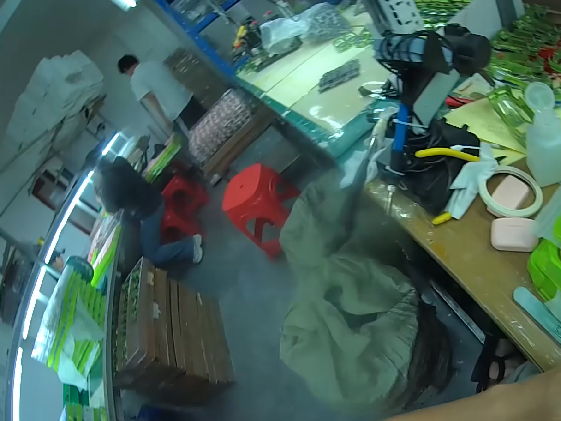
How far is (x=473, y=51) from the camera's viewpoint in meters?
0.274

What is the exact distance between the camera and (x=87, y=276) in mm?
1536

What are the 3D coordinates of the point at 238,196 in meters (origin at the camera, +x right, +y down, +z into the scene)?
(-0.230, -0.078, 1.529)

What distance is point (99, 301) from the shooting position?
57.04 inches

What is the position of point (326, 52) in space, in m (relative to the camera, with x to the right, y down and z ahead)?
(0.164, -0.684, 1.080)

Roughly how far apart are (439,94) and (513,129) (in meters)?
0.155

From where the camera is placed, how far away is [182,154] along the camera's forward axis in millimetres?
4042

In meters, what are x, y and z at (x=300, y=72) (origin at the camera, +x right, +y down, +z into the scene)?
(0.060, -0.586, 1.110)

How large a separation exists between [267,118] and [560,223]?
5.697 ft

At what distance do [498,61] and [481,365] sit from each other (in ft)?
2.562

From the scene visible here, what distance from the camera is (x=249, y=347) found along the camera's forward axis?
153.3cm

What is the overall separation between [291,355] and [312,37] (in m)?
1.315

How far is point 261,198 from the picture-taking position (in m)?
1.484

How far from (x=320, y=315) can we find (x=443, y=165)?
1.978ft

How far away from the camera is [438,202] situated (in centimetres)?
35.3

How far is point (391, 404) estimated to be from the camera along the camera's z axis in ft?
2.026

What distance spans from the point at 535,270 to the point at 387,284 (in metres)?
0.537

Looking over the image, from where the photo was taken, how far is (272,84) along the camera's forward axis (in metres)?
1.218
